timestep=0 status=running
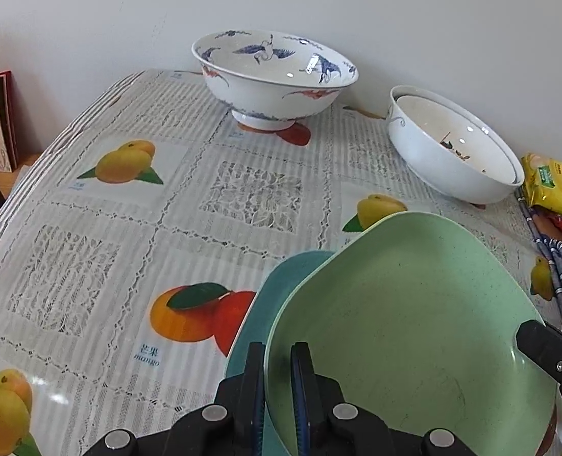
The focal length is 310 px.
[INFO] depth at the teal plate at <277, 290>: 186 millimeters
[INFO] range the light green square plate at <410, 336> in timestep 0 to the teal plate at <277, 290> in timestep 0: 83 millimeters
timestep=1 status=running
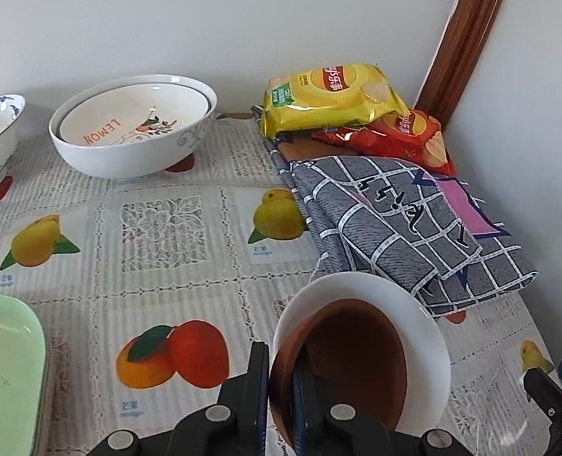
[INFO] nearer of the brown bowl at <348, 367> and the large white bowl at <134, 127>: The brown bowl
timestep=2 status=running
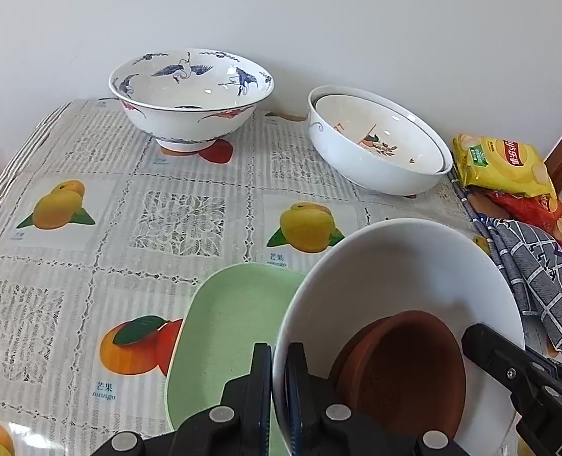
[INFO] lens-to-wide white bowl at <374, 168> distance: 311 millimeters
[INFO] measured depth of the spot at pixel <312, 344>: 113 millimeters
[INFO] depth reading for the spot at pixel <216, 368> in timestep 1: 204 millimeters
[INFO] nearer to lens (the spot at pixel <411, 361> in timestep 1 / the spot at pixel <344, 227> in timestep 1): The spot at pixel <411, 361> in timestep 1
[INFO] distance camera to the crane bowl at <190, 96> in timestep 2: 378 millimeters
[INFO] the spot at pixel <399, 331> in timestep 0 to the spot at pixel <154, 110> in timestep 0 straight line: 343 millimeters
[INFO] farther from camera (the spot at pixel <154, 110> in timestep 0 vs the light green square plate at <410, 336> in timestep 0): The spot at pixel <154, 110> in timestep 0
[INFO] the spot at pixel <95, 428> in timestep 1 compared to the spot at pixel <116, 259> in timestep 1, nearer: The spot at pixel <95, 428> in timestep 1
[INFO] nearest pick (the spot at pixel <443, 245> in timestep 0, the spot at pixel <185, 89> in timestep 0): The spot at pixel <443, 245> in timestep 0
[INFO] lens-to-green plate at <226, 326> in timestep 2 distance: 201 millimeters
